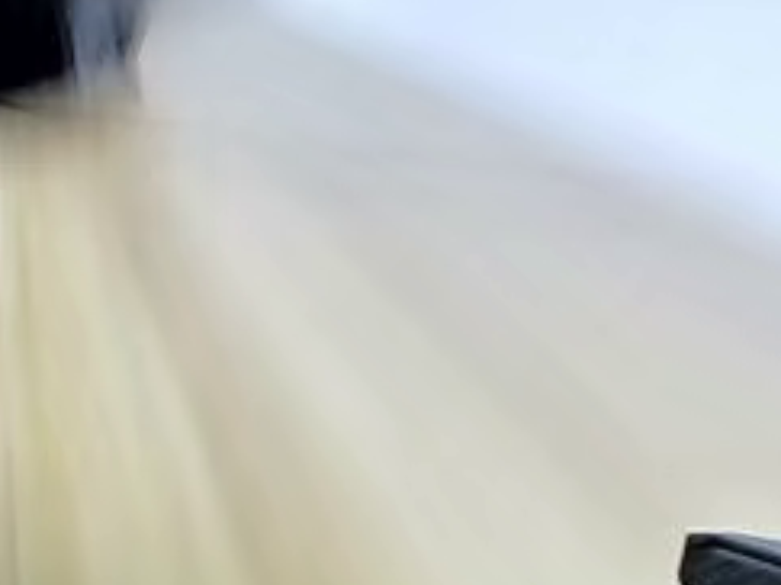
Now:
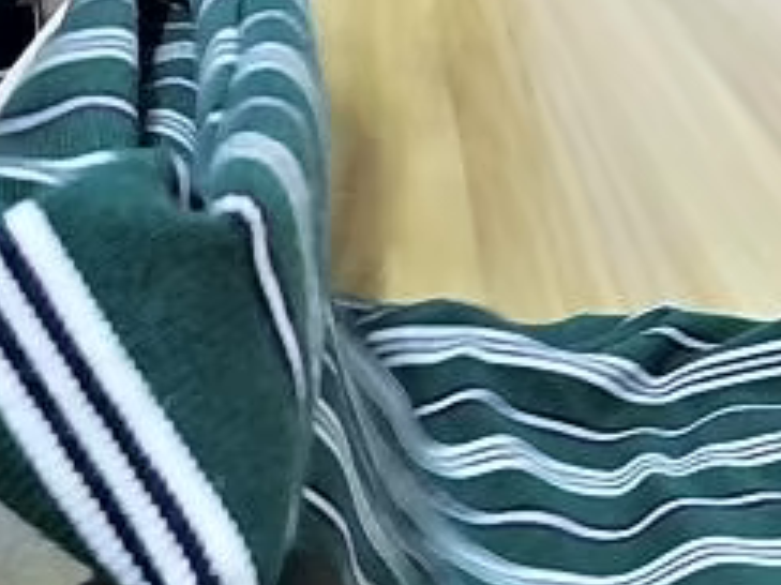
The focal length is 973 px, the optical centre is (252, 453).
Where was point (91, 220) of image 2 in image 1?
moved
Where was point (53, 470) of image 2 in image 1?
moved
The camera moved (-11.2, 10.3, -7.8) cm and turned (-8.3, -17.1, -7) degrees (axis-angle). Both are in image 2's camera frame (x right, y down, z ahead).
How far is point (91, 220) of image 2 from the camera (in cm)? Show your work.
Same point in image 1: it moved, so can't triangulate
Depth by eye ≈ 7.0 cm
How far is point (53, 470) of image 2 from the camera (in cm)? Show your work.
Same point in image 1: it moved, so can't triangulate
Depth by eye ≈ 7.1 cm
